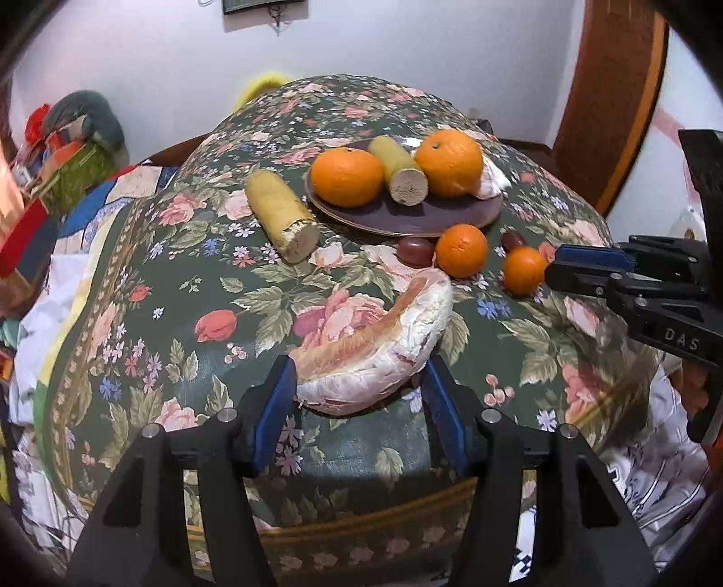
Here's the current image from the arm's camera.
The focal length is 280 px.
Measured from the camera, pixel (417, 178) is 21.0 cm away.
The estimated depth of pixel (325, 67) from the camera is 107.9 cm.
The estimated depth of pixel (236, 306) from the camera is 16.4 cm.
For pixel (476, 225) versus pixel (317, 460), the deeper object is pixel (476, 225).
